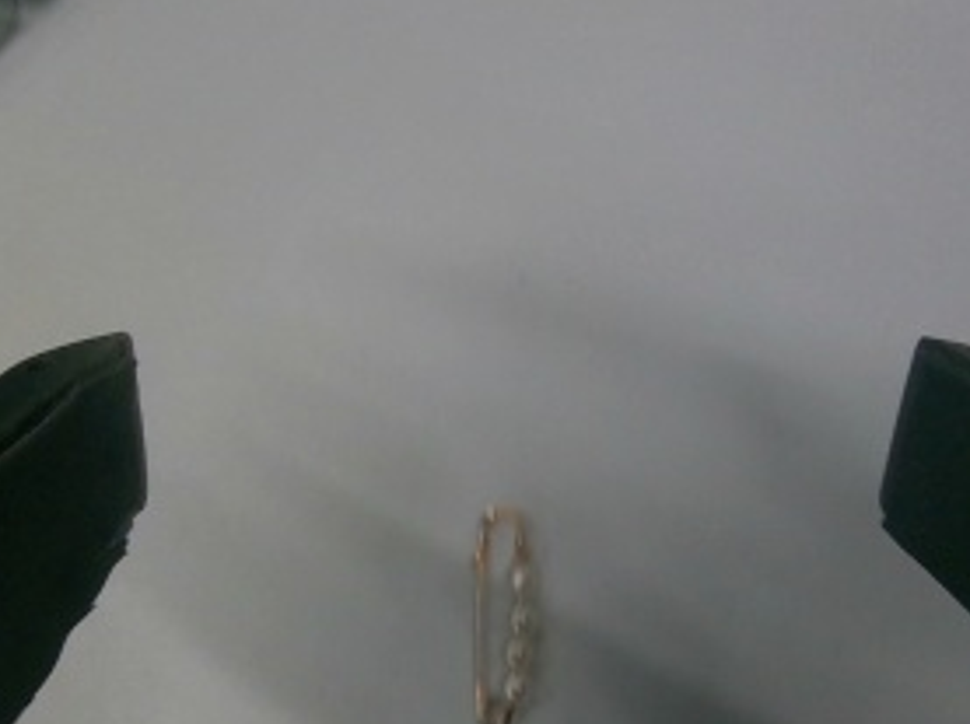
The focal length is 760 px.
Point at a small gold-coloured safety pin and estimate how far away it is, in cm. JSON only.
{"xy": [499, 620], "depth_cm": 13.4}
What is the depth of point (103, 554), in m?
0.08
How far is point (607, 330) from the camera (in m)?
0.16
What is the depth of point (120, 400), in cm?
8.2
